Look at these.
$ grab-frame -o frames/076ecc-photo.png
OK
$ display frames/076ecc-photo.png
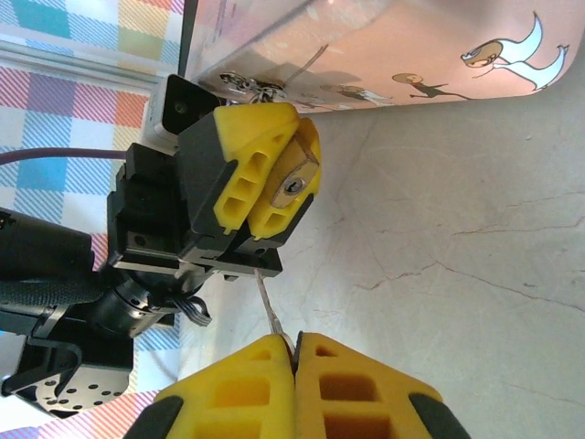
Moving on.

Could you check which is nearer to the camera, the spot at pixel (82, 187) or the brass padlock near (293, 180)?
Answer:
brass padlock near (293, 180)
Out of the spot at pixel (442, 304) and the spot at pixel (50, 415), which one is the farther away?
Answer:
spot at pixel (50, 415)
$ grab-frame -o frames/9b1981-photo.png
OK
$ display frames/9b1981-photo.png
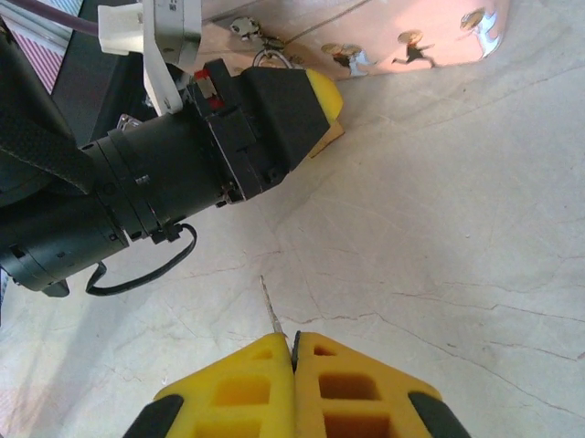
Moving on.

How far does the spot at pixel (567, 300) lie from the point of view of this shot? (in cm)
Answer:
15.2
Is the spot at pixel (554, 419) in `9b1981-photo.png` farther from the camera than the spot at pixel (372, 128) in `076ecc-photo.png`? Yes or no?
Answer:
no
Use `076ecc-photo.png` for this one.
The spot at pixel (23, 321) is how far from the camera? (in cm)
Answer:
21.6
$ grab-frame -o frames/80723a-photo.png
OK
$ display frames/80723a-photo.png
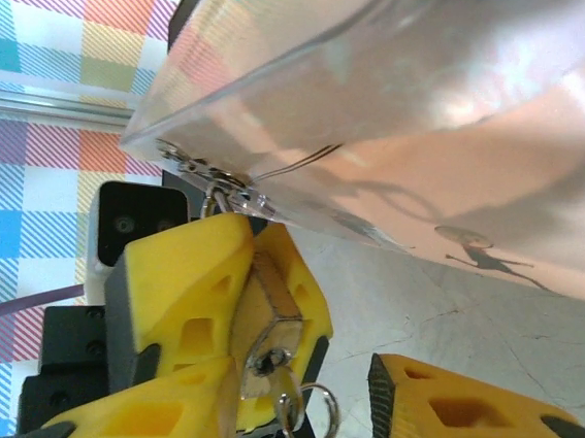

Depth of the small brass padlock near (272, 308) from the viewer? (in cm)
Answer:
9.5
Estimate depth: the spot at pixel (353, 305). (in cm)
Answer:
27.7
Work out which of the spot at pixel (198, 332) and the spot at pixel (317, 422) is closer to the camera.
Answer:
spot at pixel (198, 332)
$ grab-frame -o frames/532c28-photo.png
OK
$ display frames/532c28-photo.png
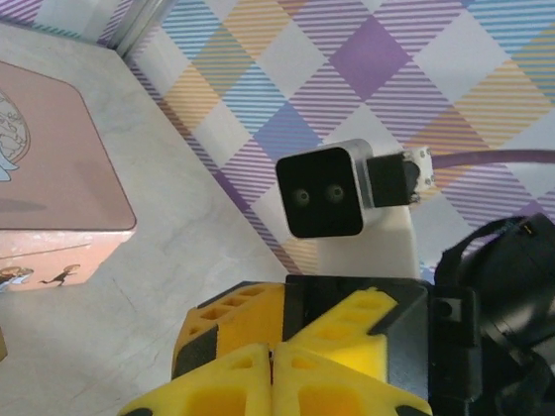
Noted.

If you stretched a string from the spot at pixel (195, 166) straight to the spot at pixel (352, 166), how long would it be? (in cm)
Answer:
49.4
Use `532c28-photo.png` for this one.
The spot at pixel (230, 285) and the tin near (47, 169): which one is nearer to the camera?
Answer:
tin near (47, 169)
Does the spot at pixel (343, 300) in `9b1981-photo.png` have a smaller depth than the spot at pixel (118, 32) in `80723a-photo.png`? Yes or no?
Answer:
yes
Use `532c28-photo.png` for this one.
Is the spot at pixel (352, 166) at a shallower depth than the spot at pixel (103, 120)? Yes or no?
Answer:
yes
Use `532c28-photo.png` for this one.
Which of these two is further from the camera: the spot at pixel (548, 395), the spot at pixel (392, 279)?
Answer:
spot at pixel (548, 395)
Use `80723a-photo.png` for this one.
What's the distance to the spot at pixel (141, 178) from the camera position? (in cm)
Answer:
85.6
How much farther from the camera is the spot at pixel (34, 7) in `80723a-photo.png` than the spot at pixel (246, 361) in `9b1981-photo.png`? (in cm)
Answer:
49.9
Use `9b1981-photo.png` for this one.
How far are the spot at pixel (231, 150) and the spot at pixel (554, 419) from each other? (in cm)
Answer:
17.8
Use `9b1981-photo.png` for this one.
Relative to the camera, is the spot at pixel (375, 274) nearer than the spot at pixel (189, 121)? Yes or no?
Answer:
no
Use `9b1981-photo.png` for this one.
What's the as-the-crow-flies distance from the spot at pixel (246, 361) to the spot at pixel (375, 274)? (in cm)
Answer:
14.6
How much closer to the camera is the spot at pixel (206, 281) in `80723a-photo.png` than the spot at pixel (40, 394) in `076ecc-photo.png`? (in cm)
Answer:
13.8
